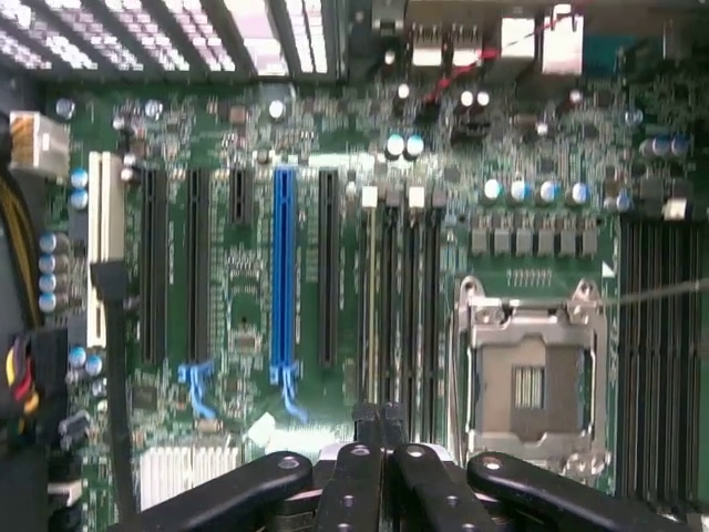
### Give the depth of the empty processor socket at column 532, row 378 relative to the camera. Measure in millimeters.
206 mm

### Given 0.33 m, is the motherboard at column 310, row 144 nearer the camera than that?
yes

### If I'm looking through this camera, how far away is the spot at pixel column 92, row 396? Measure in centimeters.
20.7 cm

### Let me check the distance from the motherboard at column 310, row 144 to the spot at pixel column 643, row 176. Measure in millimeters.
161 mm

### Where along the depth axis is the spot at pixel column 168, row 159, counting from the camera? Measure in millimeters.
207 mm

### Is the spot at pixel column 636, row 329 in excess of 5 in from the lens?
yes

